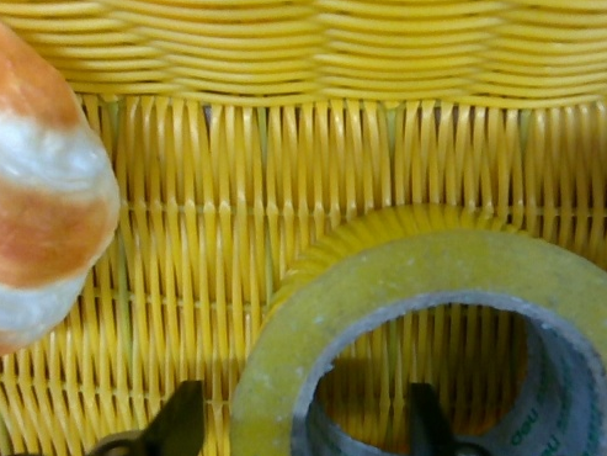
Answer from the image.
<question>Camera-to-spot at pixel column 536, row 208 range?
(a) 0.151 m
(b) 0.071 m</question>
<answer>(a)</answer>
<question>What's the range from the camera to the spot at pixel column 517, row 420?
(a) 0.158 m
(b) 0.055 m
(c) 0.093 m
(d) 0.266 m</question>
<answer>(a)</answer>
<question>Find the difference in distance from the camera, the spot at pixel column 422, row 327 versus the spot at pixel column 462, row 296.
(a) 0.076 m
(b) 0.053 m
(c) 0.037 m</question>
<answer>(b)</answer>
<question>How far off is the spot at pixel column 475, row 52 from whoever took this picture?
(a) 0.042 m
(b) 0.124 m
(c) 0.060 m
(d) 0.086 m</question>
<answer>(b)</answer>
